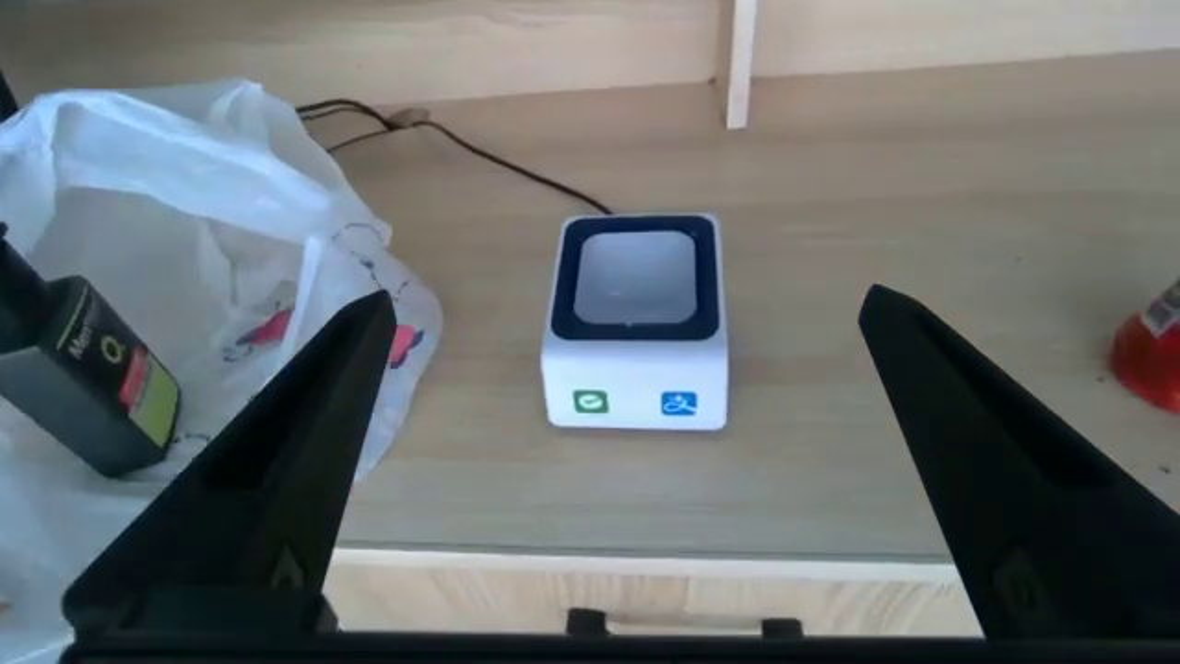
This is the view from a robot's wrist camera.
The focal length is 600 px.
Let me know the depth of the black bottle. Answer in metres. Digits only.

0.309

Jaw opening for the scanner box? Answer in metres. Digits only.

0.091

